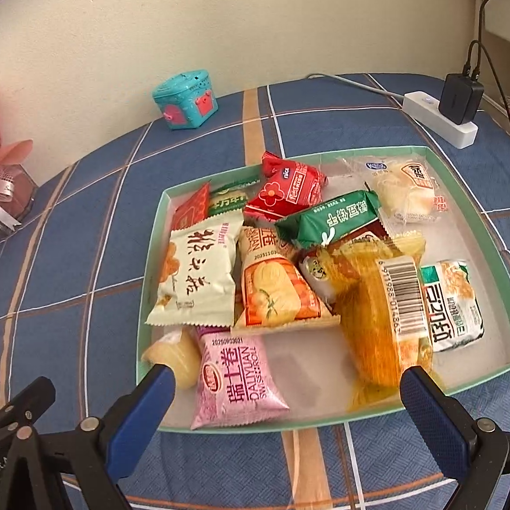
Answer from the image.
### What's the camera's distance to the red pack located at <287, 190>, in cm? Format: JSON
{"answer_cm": 21}

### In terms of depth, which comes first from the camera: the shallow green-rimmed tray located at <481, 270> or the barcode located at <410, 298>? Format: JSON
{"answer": "barcode"}

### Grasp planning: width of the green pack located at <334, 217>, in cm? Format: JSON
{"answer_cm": 3}

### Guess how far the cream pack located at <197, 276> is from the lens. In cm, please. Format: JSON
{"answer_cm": 18}

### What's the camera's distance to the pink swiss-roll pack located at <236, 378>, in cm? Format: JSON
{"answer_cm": 15}

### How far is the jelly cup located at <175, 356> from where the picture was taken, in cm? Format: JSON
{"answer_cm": 17}

